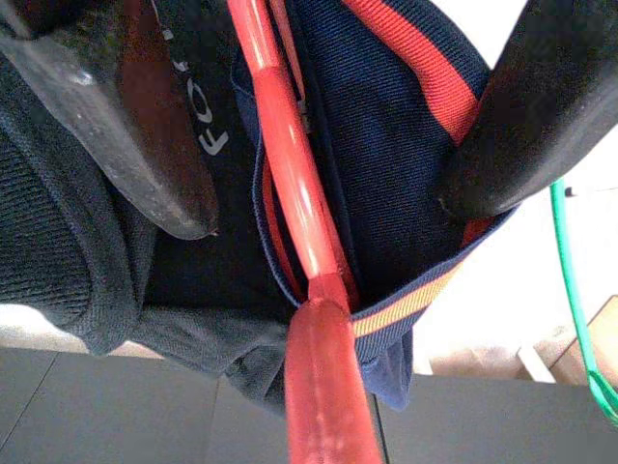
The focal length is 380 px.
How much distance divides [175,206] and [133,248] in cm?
3.2

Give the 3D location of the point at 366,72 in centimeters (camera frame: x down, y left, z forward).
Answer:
(-4.5, -1.6, 10.3)

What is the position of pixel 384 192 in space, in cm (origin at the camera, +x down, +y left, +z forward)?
(-1.3, -2.1, 10.6)

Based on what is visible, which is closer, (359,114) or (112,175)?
(112,175)

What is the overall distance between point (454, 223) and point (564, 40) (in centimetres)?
5.0

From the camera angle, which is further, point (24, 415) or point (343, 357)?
point (24, 415)

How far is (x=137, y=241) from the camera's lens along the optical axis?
105mm

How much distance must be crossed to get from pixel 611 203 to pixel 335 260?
114.5 centimetres

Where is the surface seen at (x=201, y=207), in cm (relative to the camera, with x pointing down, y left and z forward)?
(-0.8, 2.6, 9.4)

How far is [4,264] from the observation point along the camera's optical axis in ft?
0.26

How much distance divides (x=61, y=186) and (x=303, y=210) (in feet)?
0.18

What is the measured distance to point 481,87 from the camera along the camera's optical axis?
0.287 feet

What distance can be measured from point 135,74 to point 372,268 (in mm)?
72

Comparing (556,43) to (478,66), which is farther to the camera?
(478,66)

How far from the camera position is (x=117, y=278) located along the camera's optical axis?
10.0 centimetres

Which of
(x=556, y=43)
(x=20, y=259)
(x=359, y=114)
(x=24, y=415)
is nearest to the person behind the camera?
(x=556, y=43)

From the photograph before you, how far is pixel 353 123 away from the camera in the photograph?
0.347ft

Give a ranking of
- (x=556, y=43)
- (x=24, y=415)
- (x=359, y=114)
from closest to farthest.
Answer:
(x=556, y=43) < (x=359, y=114) < (x=24, y=415)

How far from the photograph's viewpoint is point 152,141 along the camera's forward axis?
0.212 ft

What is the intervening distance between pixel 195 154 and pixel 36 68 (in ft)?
0.14

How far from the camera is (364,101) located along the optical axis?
0.10m

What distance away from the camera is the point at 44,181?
83mm

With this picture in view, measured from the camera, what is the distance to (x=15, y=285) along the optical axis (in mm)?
83
